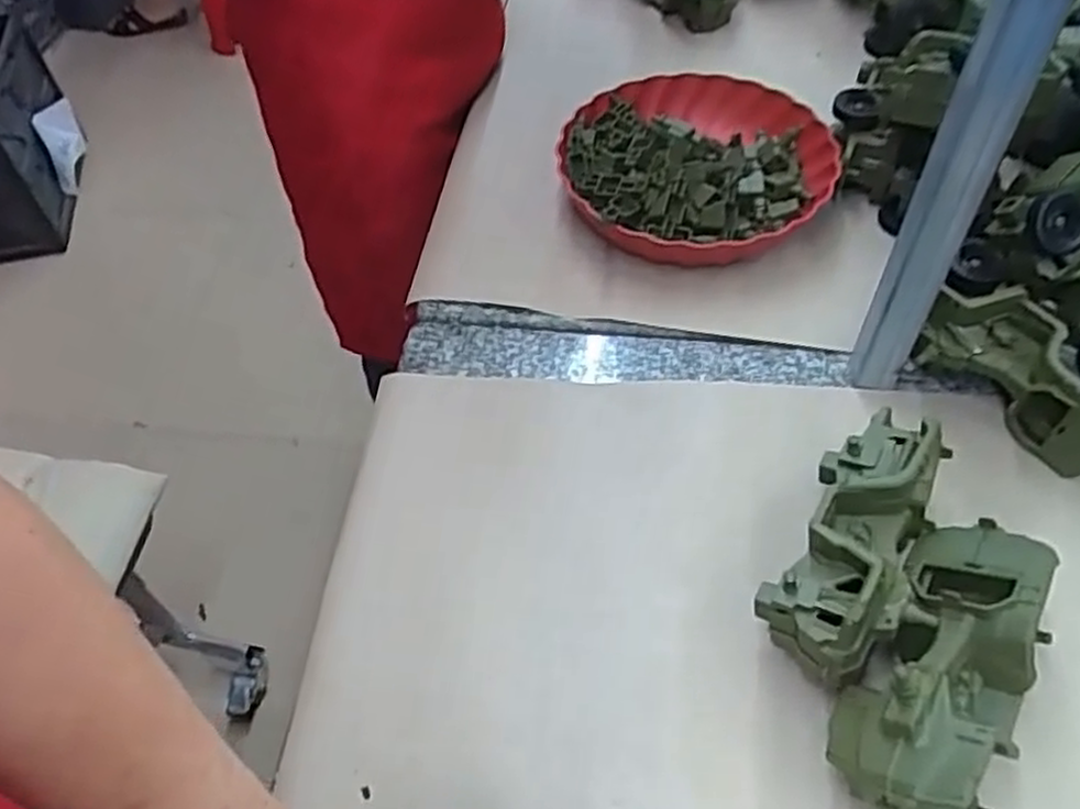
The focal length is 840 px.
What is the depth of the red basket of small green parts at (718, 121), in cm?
77.0
